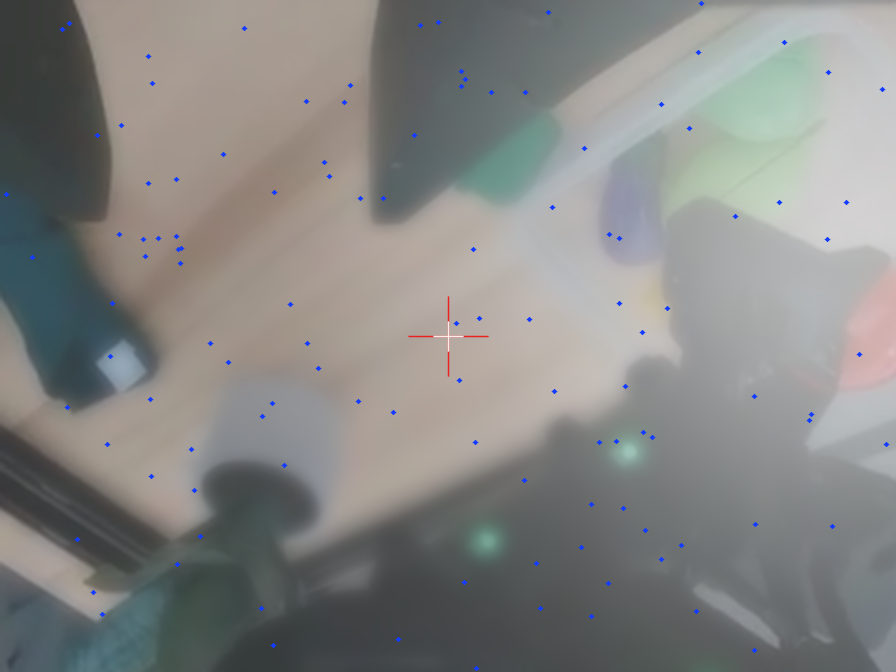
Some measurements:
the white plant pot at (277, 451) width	9.0 centimeters
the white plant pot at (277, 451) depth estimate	57.0 centimeters
